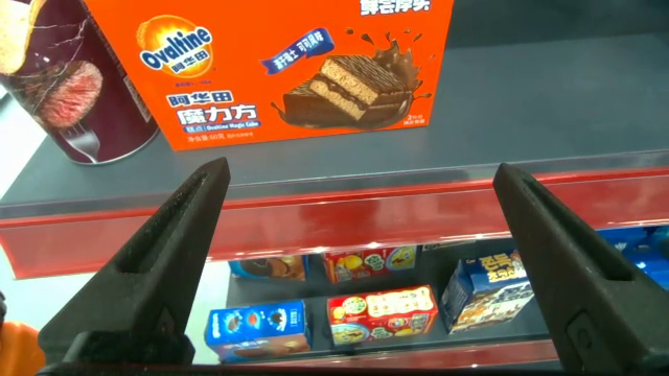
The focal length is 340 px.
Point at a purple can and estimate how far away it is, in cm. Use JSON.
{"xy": [64, 76], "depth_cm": 17.9}
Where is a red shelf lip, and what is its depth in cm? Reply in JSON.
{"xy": [581, 177], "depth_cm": 19.6}
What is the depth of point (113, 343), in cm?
6.7
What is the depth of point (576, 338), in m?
0.082
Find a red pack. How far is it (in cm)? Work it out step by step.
Pixel: (382, 314)
Opposite edges: (330, 322), (436, 308)
Apparent size = √((436 − 330)² + (322 − 308)²) = 107 px
Real size ≈ 14.3 cm
Distance = focal length × real size / apparent size = 340 × 14.3 / 107 = 45.4 cm
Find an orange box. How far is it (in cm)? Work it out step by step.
Pixel: (258, 71)
Opposite edges: (129, 75), (438, 75)
Apparent size = 438 − 129 = 309 px
Real size ≈ 16.9 cm
Distance = focal length × real size / apparent size = 340 × 16.9 / 309 = 18.6 cm
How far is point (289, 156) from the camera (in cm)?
21.3
